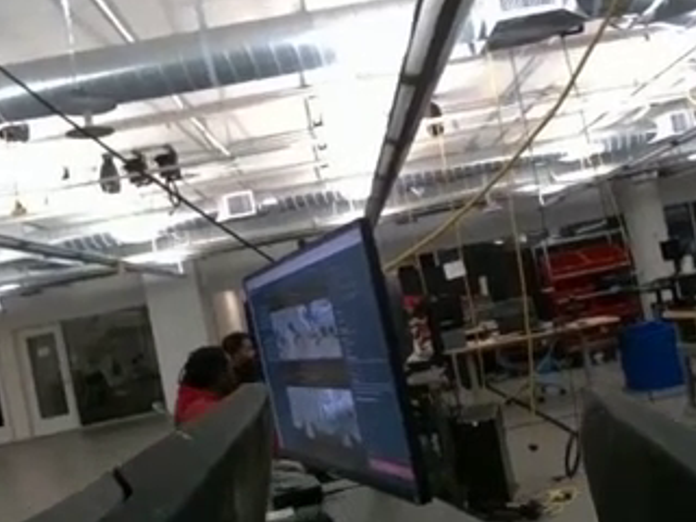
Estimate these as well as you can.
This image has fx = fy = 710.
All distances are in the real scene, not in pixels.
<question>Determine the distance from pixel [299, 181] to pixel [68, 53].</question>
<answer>About 2.15 metres.</answer>
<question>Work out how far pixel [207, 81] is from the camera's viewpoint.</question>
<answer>Close to 3.53 metres.</answer>
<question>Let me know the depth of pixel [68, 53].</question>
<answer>About 3.69 metres from the camera.</answer>
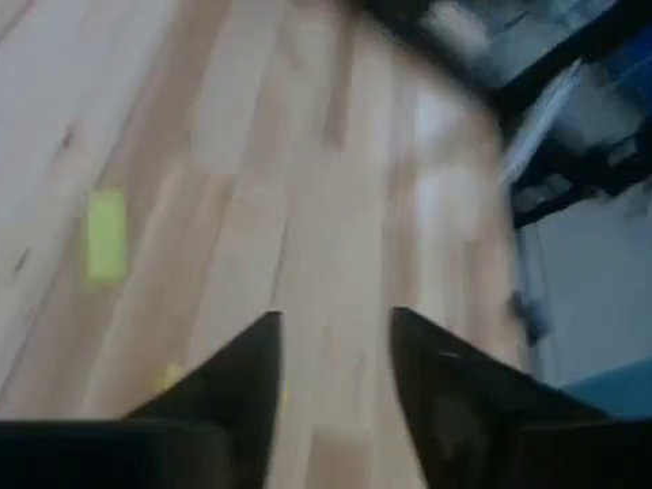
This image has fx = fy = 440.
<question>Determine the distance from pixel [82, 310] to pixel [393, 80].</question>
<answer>About 0.40 metres.</answer>
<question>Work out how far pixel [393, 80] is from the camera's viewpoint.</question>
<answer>Close to 0.49 metres.</answer>
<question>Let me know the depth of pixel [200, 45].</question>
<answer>About 0.34 metres from the camera.</answer>
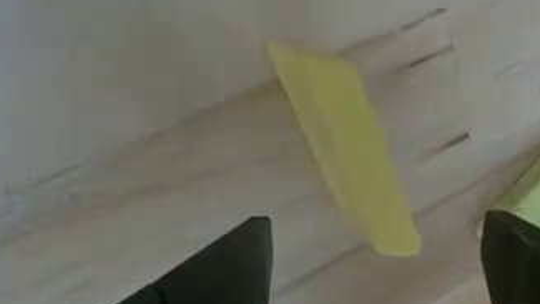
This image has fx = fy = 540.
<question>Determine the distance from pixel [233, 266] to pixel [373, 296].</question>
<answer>About 0.09 metres.</answer>
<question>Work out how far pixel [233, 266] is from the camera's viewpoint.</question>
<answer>Close to 0.08 metres.</answer>
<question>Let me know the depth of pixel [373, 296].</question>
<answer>About 0.16 metres from the camera.</answer>
